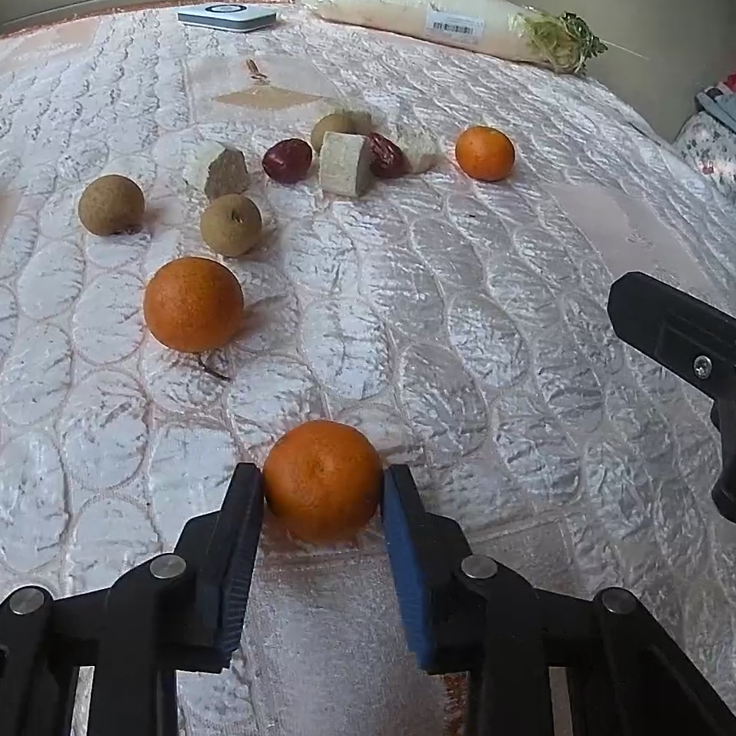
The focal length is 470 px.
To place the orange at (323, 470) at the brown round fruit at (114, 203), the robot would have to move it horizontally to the left in the image.
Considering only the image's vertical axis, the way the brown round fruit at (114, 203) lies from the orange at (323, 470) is up.
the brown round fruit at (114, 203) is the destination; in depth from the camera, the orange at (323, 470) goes farther
